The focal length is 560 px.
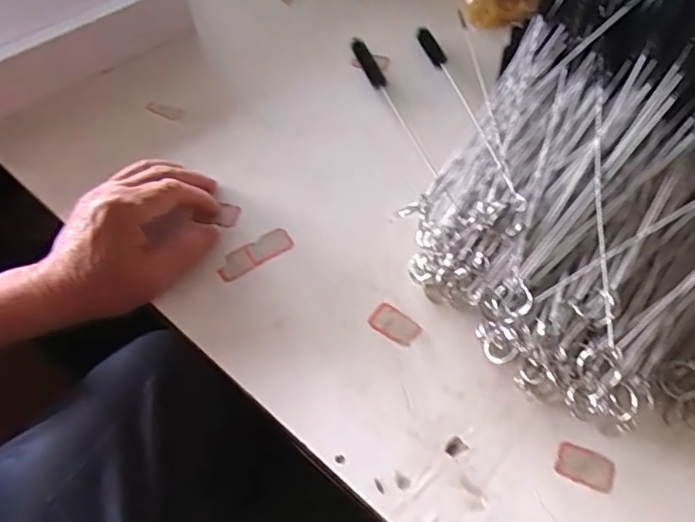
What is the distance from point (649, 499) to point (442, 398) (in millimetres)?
142

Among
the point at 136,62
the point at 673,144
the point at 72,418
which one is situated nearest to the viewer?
the point at 673,144

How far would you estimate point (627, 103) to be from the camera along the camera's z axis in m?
0.405

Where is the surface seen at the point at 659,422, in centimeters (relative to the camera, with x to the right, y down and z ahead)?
(20.8, 10.7, 36.1)

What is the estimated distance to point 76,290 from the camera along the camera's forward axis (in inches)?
15.47

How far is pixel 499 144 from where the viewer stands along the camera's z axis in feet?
1.418

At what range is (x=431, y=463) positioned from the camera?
1.173 feet

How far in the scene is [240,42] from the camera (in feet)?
2.096

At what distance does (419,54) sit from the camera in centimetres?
54.6

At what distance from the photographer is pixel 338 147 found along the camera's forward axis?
21.19 inches

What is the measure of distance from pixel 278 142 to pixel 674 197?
348 millimetres

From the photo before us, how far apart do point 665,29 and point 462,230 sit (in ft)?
0.724

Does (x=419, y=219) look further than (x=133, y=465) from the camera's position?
No

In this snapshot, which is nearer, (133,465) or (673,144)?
(673,144)

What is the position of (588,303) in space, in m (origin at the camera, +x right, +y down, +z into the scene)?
(0.161, 0.029, 0.364)

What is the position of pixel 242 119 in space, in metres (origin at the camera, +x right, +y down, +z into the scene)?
(-0.104, -0.141, 0.569)

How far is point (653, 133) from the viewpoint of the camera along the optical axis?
0.393 m

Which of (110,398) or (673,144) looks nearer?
(673,144)

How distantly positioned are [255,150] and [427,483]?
1.134 feet

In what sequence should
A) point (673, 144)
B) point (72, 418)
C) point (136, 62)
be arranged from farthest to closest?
point (136, 62)
point (72, 418)
point (673, 144)

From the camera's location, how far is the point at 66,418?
0.527 m

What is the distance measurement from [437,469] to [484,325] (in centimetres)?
10.6

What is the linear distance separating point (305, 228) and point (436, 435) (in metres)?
0.199
